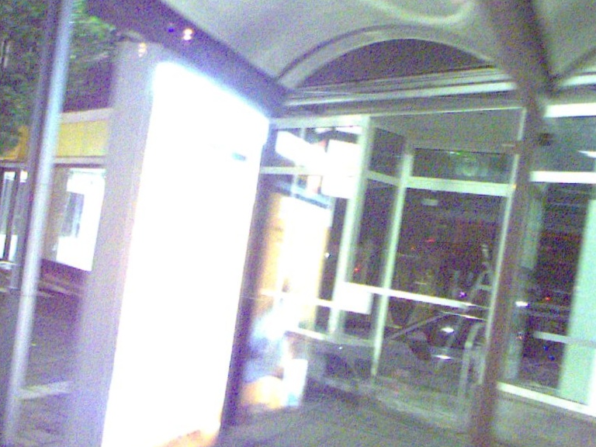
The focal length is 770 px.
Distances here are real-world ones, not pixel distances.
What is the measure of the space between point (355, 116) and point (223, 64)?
17.4 feet

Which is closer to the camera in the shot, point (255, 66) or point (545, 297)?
point (545, 297)

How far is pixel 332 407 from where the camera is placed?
296 inches

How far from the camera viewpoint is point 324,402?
25.4 feet

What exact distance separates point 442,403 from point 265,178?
4510mm

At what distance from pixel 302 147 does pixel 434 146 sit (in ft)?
5.15

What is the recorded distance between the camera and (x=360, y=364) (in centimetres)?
926

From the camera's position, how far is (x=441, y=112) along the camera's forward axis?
8392 millimetres

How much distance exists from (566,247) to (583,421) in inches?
138

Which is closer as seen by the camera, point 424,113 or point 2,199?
point 424,113

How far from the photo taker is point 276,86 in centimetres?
467

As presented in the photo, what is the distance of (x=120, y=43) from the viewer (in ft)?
11.2

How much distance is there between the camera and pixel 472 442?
7.10m

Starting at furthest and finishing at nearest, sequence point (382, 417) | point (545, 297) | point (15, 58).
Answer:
1. point (382, 417)
2. point (15, 58)
3. point (545, 297)

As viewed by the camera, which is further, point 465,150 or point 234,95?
point 465,150

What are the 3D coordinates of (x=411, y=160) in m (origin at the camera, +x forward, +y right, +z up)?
(9.52, 1.29, 0.72)

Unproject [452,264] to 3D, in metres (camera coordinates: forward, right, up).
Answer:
(15.25, 2.83, -0.75)

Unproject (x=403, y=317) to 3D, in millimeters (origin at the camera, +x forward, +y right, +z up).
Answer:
(15816, 2024, -1822)

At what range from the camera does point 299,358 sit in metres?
9.19

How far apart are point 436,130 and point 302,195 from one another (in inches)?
69.8

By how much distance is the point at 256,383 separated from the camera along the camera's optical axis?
474 cm

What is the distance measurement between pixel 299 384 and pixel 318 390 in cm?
22

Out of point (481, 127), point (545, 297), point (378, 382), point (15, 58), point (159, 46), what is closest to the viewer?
point (159, 46)
